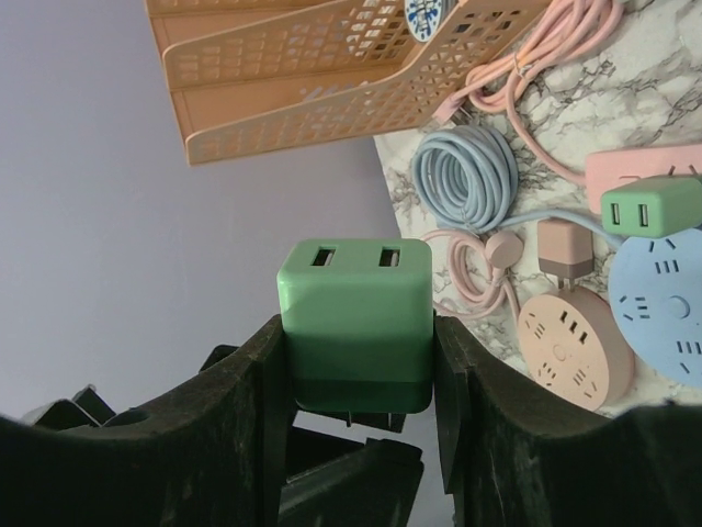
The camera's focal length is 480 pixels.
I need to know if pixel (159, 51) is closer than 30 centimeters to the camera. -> no
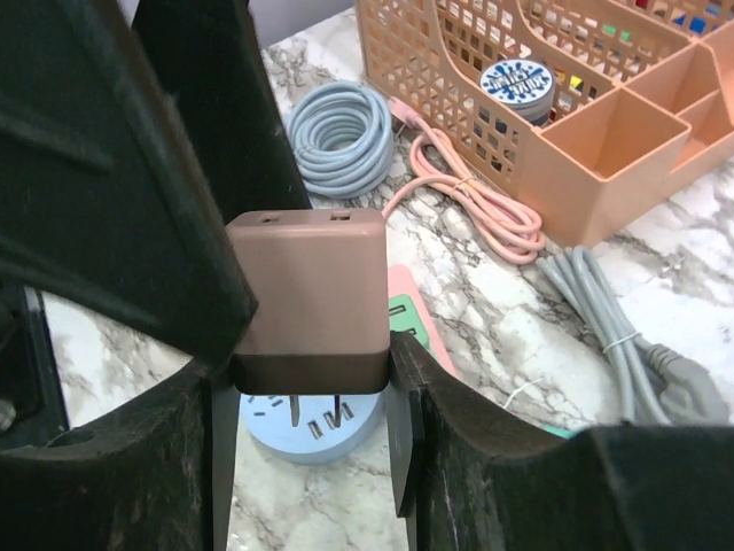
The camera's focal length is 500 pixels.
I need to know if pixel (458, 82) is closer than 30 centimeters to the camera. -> no
